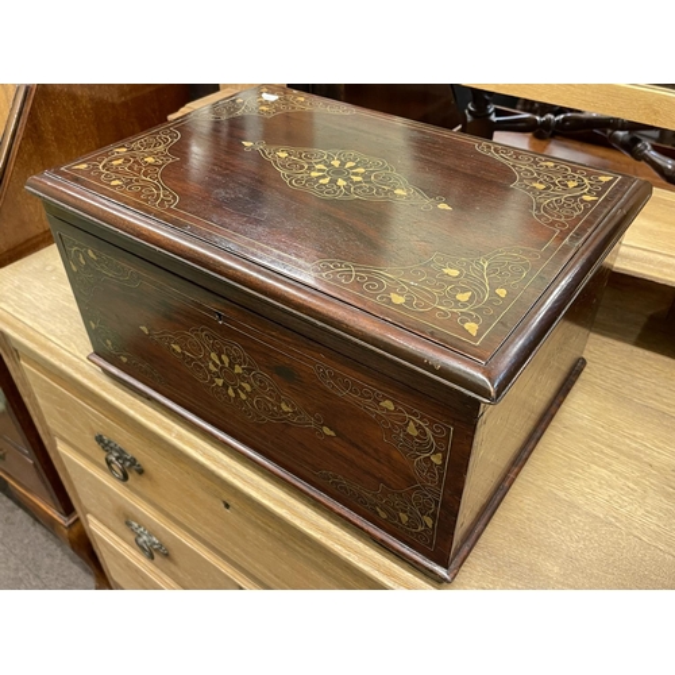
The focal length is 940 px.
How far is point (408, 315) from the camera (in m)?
0.60
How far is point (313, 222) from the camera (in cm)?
68.6
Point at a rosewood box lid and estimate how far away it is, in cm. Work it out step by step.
Pixel: (363, 222)
Edges: (34, 178), (590, 270)
Size in the image = √((590 - 34)² + (270 - 178)²) = 564 px
Physical size ≈ 41.5 cm
Depth = focal length · physical size / size in the image = 940 · 41.5 / 564 = 69.2 cm
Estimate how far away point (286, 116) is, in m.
0.84
